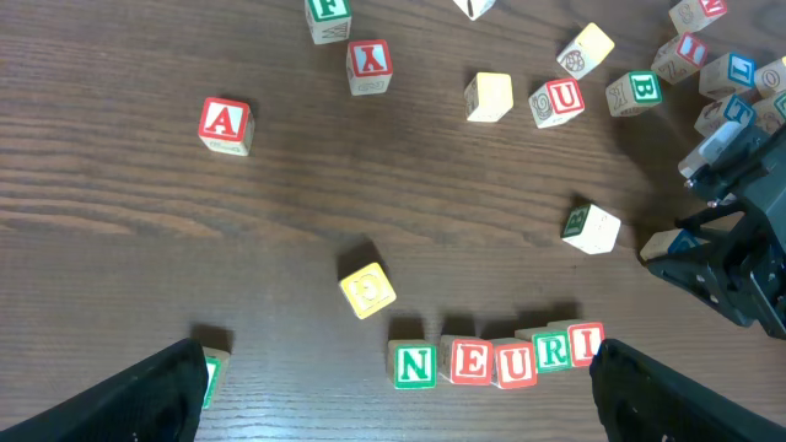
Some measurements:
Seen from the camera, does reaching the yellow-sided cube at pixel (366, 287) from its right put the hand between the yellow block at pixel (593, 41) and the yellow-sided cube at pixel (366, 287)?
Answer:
yes
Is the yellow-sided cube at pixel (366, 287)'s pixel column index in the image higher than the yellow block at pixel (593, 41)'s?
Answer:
no
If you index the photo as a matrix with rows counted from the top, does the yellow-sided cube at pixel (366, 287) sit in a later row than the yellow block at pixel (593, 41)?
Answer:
yes
